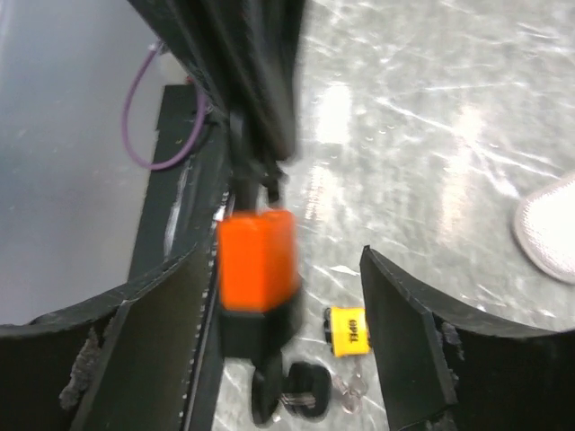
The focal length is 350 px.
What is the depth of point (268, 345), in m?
0.10
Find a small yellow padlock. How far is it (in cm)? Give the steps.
Pixel: (348, 330)
Opposite edges: (347, 307), (351, 355)
Apparent span = √((351 - 347)² + (355 - 307)²) = 48 px
Physical span ≈ 4.5 cm
Depth = focal length × physical span / apparent span = 350 × 4.5 / 48 = 32.8 cm
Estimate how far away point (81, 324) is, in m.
0.07
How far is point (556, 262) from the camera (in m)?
0.32
